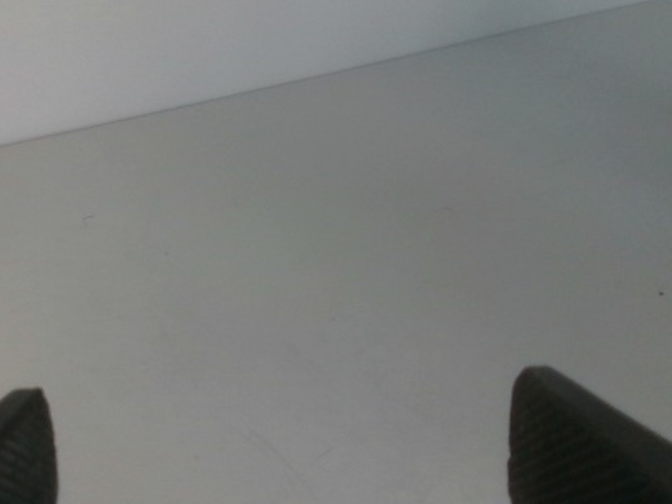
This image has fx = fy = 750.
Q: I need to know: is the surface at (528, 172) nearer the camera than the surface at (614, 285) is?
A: no
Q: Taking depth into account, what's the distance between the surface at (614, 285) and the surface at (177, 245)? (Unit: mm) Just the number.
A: 314
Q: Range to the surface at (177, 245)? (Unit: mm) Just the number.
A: 560
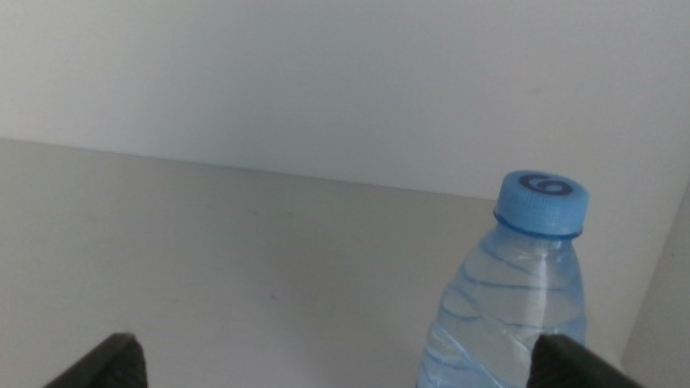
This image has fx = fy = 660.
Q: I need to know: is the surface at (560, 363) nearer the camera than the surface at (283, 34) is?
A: yes
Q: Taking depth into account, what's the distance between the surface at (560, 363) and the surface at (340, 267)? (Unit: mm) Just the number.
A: 402
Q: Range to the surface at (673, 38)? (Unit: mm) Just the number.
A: 595
